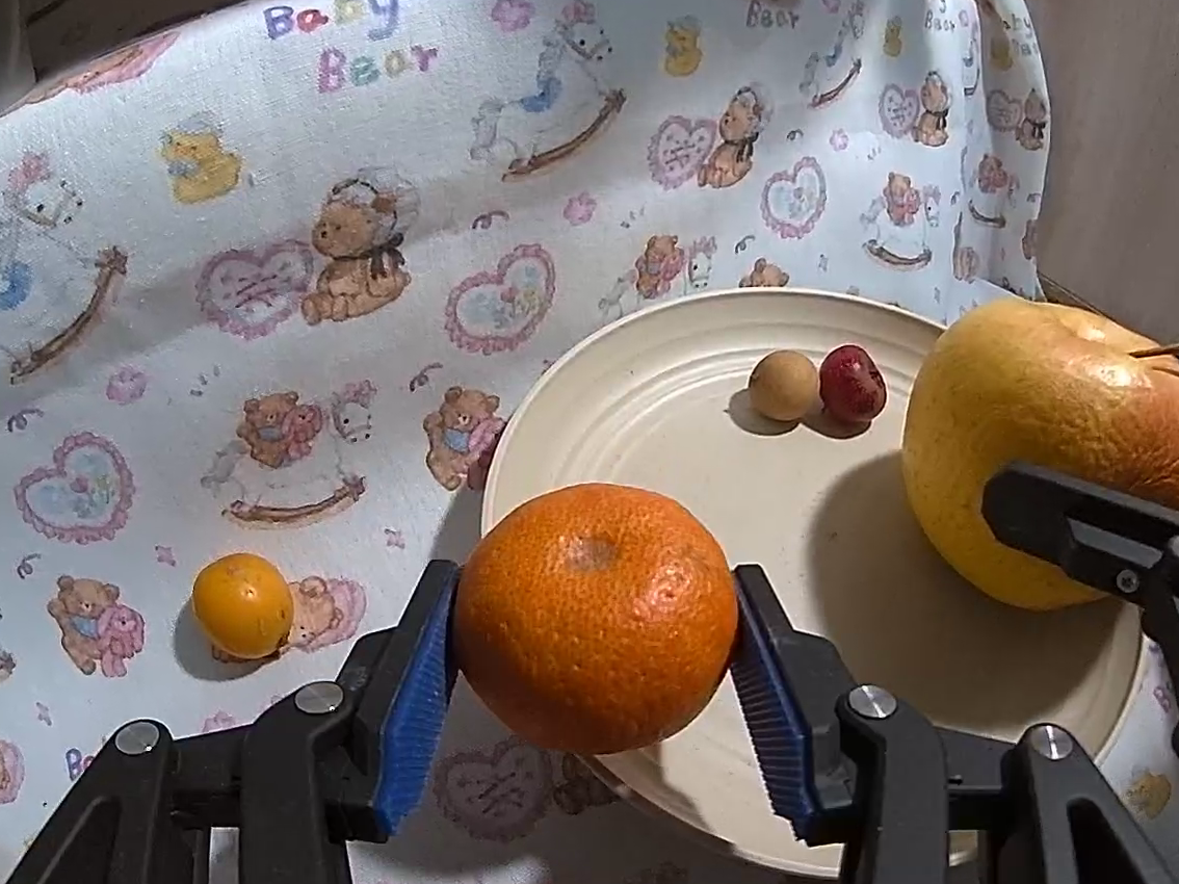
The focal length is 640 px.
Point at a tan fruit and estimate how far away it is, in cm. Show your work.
Pixel: (781, 385)
Endpoints: (783, 349), (783, 425)
Span in the image = 425 - 349 = 76 px
Actual span ≈ 2.5 cm
Distance = focal length * actual span / span in the image = 640 * 2.5 / 76 = 21.1 cm
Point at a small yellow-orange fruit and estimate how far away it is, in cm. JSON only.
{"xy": [242, 607], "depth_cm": 14.0}
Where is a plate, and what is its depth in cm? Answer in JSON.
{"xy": [644, 395], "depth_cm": 20.9}
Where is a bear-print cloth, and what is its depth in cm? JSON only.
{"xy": [280, 184], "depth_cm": 12.0}
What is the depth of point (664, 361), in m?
0.214
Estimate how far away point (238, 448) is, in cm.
14.9
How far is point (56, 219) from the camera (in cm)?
9.1
